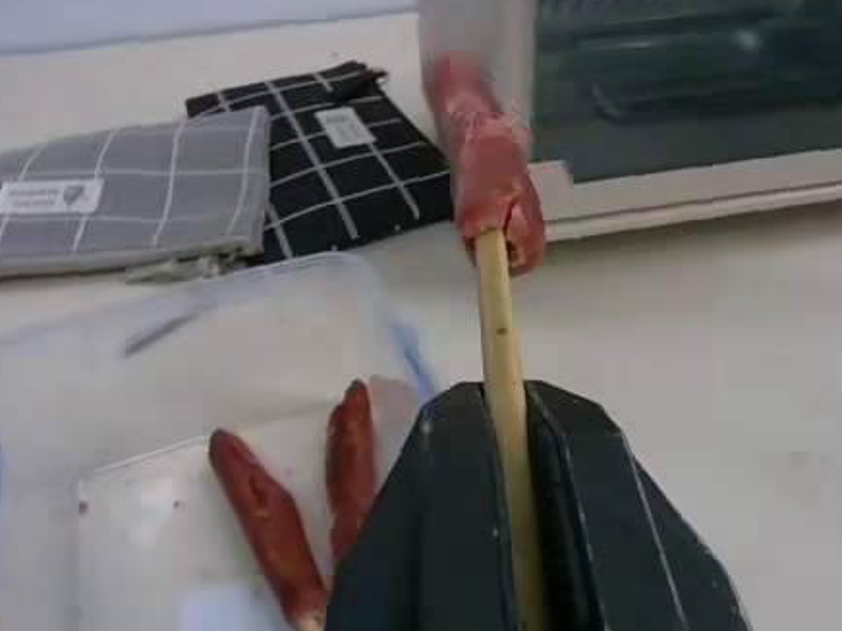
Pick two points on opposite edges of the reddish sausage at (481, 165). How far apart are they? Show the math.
Physical size ≈ 1.3 cm
Edge pixels: (453, 171), (527, 156)
Size in pixels = √((527 − 453)² + (171 − 156)²) = 76 px
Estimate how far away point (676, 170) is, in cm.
33.2
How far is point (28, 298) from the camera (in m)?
0.385
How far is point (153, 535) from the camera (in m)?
0.268
